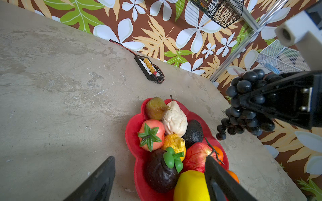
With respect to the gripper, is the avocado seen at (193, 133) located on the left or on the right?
right
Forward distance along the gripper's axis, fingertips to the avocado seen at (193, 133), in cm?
around 15.4 cm
